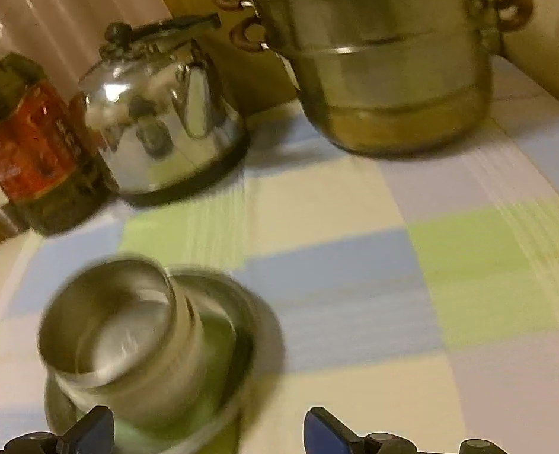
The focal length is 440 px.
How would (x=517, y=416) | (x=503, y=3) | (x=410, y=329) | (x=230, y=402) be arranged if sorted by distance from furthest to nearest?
1. (x=503, y=3)
2. (x=410, y=329)
3. (x=230, y=402)
4. (x=517, y=416)

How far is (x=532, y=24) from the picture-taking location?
21.06 inches

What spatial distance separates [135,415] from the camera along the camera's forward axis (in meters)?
0.302

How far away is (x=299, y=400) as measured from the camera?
327mm

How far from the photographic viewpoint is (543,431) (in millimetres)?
248

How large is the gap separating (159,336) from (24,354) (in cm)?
29.3

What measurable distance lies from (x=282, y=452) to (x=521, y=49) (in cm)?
67.4

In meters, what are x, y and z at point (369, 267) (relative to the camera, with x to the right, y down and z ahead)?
(0.085, 0.035, 0.414)

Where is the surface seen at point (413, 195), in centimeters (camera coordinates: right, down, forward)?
(14.6, -3.8, 47.0)

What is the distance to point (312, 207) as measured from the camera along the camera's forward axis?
0.504 metres

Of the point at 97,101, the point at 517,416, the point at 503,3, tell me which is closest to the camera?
the point at 517,416

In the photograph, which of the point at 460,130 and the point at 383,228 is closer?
the point at 383,228

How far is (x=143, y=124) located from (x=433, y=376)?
451mm

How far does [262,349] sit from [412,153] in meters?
0.307

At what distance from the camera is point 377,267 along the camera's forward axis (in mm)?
408

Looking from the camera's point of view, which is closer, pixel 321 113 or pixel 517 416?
pixel 517 416

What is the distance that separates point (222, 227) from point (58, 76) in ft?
4.452

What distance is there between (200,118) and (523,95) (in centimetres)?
45.7

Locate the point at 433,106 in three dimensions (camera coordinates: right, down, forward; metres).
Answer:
(0.173, -0.139, 0.467)

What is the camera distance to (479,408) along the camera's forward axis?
0.278m

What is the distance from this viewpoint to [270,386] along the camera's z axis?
34.5 centimetres

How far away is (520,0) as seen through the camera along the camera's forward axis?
0.407 metres

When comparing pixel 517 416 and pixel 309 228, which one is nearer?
pixel 517 416
